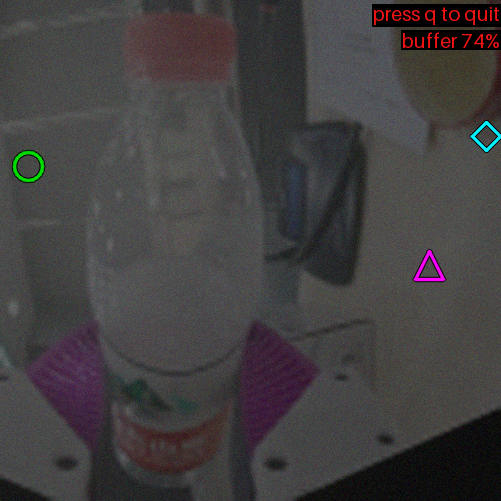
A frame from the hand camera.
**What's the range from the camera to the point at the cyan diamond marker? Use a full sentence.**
Along the camera's viewing axis, the point at the cyan diamond marker is 6.1 in out.

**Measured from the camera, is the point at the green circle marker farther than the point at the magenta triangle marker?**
Yep.

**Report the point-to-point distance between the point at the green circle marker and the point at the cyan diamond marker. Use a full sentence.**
The segment joining the point at the green circle marker and the point at the cyan diamond marker has a length of 206.6 in.

